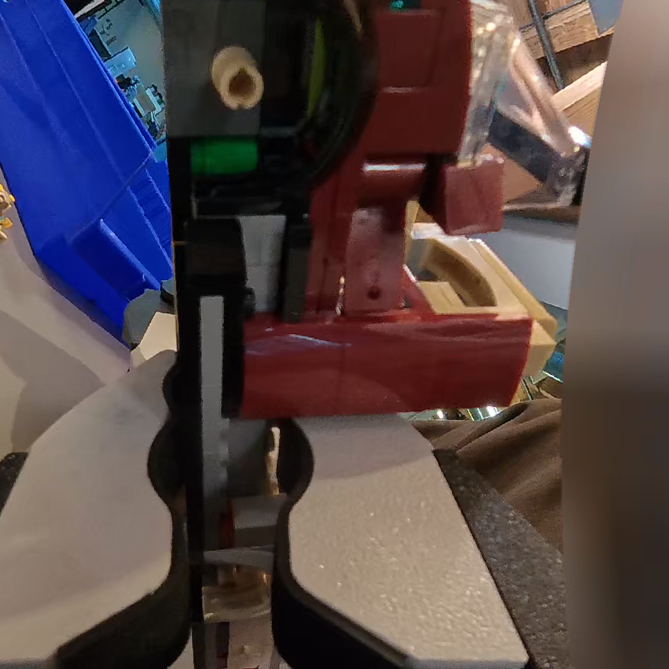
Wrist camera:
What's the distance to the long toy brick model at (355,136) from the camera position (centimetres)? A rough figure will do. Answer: 8 centimetres
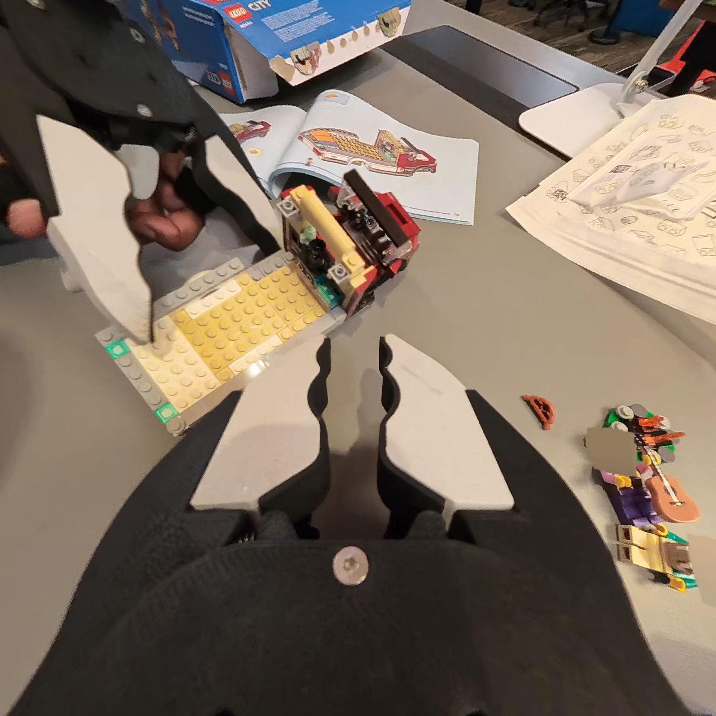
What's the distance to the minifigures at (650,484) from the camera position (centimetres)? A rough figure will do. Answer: 14 centimetres
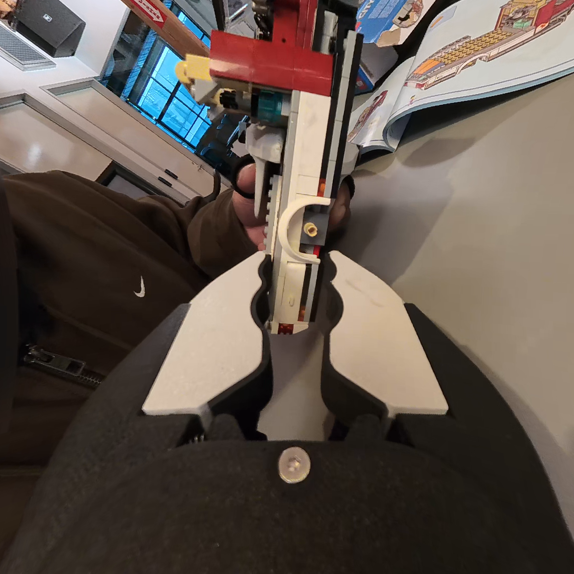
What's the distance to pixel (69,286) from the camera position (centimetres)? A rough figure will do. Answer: 29 centimetres
